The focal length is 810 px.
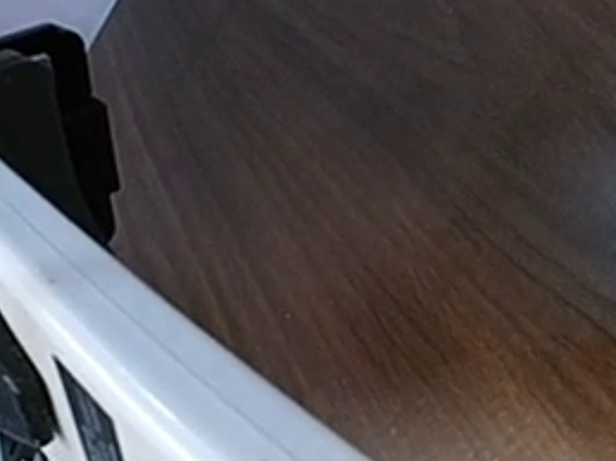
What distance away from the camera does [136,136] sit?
462 millimetres

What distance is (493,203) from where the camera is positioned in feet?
0.806

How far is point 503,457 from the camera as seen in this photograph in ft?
0.711

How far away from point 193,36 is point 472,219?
0.817 ft

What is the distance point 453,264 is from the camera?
0.251 m

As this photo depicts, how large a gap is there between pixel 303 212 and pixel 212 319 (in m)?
0.066

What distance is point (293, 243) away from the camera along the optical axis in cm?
31.8

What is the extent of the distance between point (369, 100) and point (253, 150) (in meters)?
0.073

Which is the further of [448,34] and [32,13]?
[32,13]

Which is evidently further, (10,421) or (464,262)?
(464,262)

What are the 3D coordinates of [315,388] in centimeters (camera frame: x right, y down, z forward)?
(0.2, 5.6, 28.4)

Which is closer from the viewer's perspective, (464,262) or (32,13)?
(464,262)

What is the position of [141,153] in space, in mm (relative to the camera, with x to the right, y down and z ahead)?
(-94, -43, 448)

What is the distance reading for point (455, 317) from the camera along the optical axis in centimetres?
24.5

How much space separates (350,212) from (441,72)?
2.39 inches

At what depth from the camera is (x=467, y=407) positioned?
0.758ft

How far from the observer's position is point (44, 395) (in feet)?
0.406

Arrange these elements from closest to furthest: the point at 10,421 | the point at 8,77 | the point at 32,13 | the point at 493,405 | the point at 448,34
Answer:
the point at 10,421
the point at 8,77
the point at 493,405
the point at 448,34
the point at 32,13

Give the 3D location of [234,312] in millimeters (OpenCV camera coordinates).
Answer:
(-31, 34, 334)

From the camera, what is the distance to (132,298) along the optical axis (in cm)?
11.0

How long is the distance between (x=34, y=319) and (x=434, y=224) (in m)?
0.171

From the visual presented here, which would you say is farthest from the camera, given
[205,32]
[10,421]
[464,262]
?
[205,32]

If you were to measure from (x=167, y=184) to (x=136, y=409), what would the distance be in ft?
1.071
